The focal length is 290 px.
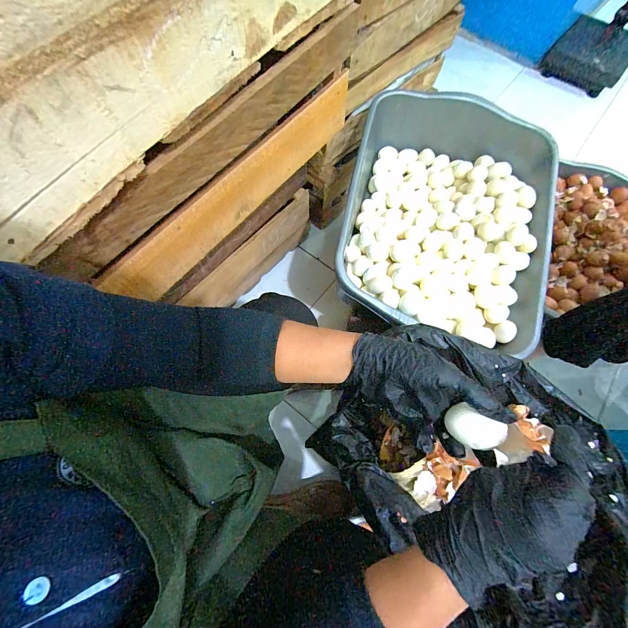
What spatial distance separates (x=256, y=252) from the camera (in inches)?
31.41

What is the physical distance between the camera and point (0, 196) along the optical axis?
224 mm

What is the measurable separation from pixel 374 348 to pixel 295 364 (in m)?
0.080

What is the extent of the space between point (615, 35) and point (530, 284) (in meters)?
1.476

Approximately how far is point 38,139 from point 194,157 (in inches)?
5.93

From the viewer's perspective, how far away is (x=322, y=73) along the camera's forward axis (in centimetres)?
43.0

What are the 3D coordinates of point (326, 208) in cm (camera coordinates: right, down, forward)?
(4.0, -33.8, 93.0)

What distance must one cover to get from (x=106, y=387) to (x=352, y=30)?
23.33 inches

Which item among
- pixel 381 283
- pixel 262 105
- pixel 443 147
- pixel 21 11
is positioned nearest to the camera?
pixel 21 11

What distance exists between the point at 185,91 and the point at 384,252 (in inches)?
17.31

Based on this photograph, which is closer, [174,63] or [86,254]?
[174,63]

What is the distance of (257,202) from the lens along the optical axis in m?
0.515

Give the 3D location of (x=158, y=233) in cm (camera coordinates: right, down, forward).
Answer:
(-20.7, -10.7, 38.6)

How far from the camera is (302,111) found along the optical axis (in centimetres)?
46.9

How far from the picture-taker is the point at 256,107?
37.3 cm

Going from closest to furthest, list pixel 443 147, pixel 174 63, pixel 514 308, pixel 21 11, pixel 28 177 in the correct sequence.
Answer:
pixel 21 11
pixel 28 177
pixel 174 63
pixel 514 308
pixel 443 147

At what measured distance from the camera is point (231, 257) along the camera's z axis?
0.729 metres

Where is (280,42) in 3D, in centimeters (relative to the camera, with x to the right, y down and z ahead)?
(-3.9, -32.1, 34.4)

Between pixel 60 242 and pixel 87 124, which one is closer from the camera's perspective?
pixel 87 124

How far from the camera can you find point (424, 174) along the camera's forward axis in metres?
0.758

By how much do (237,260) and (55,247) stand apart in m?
0.485

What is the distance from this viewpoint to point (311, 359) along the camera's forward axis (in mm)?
293

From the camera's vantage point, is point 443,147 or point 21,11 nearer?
point 21,11
